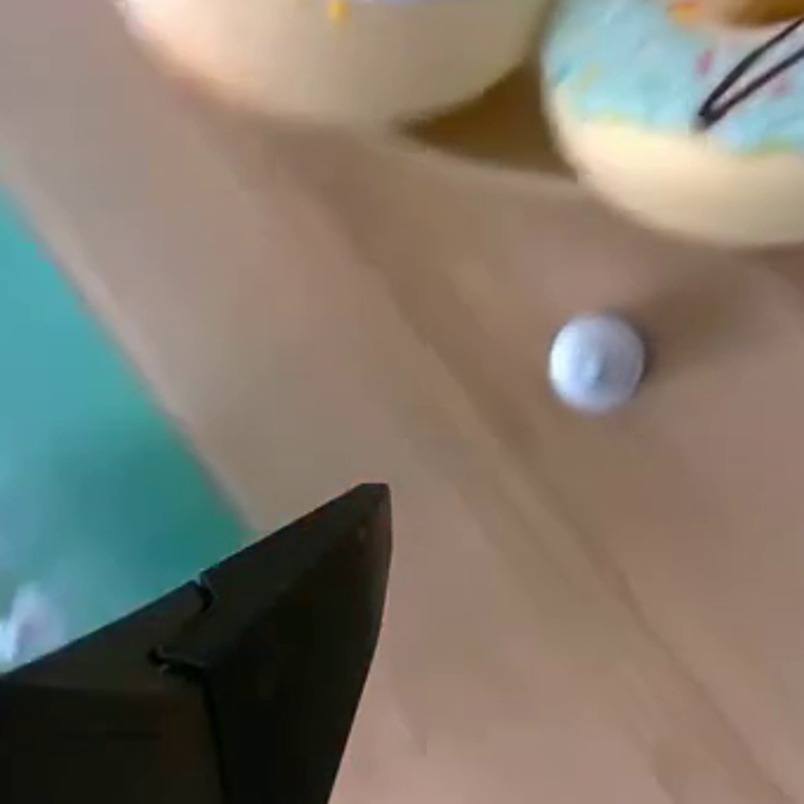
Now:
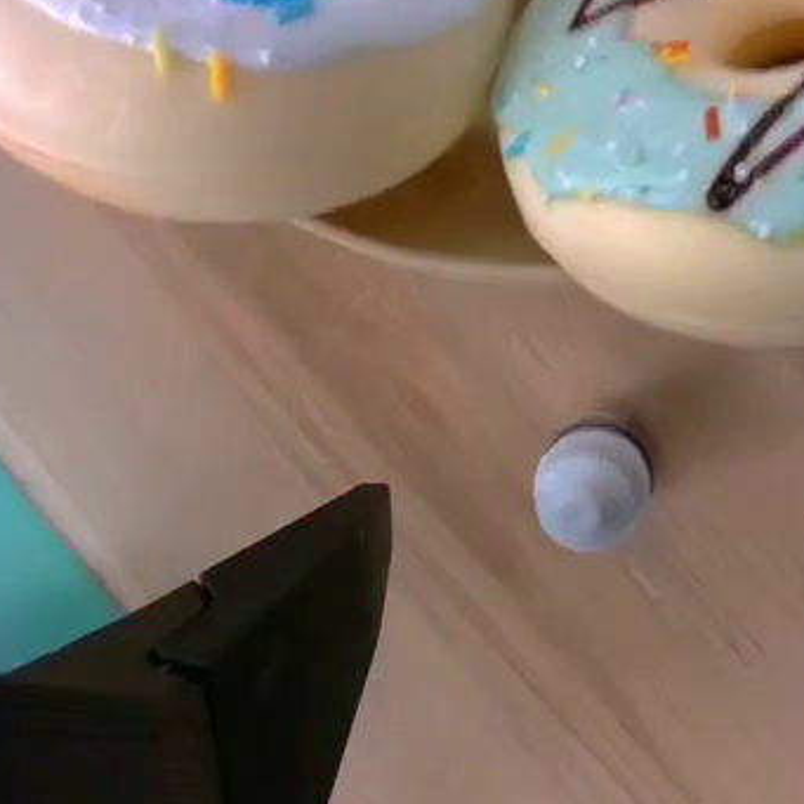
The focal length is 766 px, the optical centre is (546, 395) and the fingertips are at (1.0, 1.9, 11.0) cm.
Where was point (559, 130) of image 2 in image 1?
[591, 67]
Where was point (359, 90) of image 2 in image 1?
[440, 24]
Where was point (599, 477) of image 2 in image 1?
[603, 343]
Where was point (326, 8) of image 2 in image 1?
out of view
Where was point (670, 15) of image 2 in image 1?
out of view
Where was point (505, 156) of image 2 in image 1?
[547, 86]
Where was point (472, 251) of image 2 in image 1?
[515, 164]
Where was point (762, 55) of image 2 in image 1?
[754, 15]
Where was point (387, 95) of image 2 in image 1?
[461, 30]
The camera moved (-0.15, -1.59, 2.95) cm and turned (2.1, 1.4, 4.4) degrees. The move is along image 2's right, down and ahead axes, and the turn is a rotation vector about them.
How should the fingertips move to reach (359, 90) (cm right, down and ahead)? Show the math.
Match in image 1: (440, 24)
Lens distortion: small
Without the rotation = (440, 24) rotated by (-2.1, -1.4, -4.4) degrees = (396, 66)
Disparity in x = 396 - 359 = 37 px
Pixels from centre = 396 - 546 = -150 px
Depth = (focal length * move right - pixels from centre * move ahead) / disparity = (766 * (-0.15) - (-150) * 2.95) / 37 = (-114.9 - (-442.5)) / 37 = 327.6 / 37 = 8.9 cm
Right of the camera = (x - centre x) * depth / focal length = (359 - 546) * 8.9 / 766 = -2.2 cm
Down from the camera = (y - centre y) * depth / focal length = (90 - 395) * 8.9 / 766 = -3.5 cm
Offset = (right, down, depth) - fingertips = (-2.2, -3.5, 8.9) - (1.0, 1.9, 11.0) = (-3.2, -5.4, -2.1) cm
Would the fingertips close on that exact spot? no
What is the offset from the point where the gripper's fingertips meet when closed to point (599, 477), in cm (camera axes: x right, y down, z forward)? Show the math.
Match in image 1: (603, 343)
Lens distortion: small
Without the rotation = (603, 343) rotated by (-2.1, -1.4, -4.4) degrees = (581, 368)
Disparity in y = 368 - 477 = -109 px
Pixels from centre = 368 - 395 = -27 px
Depth = (focal length * move down - pixels from centre * move ahead) / disparity = (766 * (-1.59) - (-27) * 2.95) / (-109) = (-1217.94 - (-79.65)) / (-109) = -1138.29 / (-109) = 10.4 cm
Right of the camera = (x - centre x) * depth / focal length = (599 - 546) * 10.4 / 766 = 0.7 cm
Down from the camera = (y - centre y) * depth / focal length = (477 - 395) * 10.4 / 766 = 1.1 cm
Offset = (right, down, depth) - fingertips = (0.7, 1.1, 10.4) - (1.0, 1.9, 11.0) = (-0.3, -0.8, -0.6) cm
Would the fingertips close on that exact spot? yes
